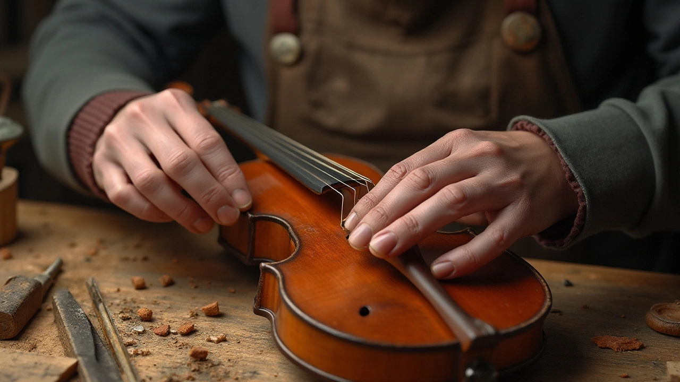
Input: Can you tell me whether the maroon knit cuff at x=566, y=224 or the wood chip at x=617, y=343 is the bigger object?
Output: the maroon knit cuff
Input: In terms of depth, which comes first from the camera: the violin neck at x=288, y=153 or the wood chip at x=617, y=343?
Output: the wood chip
